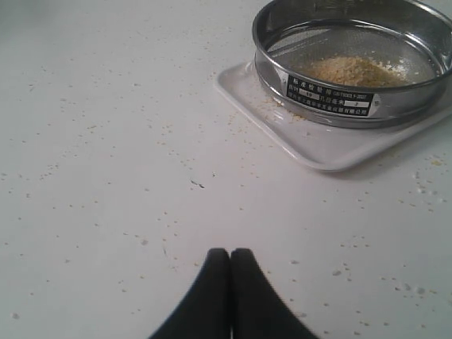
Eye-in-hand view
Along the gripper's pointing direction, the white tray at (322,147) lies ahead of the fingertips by 230 mm.
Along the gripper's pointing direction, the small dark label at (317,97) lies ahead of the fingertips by 243 mm.
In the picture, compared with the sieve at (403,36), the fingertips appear lower.
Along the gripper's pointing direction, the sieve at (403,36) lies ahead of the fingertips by 366 mm.
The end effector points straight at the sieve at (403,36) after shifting 200 mm to the right and 60 mm up.
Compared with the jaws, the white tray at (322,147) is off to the right.
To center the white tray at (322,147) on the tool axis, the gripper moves 86 mm to the right and 28 mm down.
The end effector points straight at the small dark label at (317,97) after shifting 80 mm to the right and 14 mm up.
